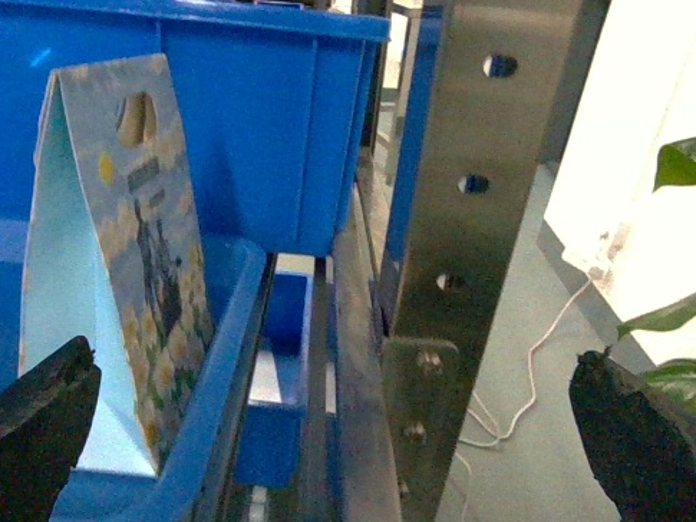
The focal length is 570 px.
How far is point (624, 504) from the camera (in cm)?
8.7
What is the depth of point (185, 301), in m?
0.279
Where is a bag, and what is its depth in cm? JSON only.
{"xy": [118, 260], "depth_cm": 21.0}
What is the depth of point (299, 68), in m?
0.366
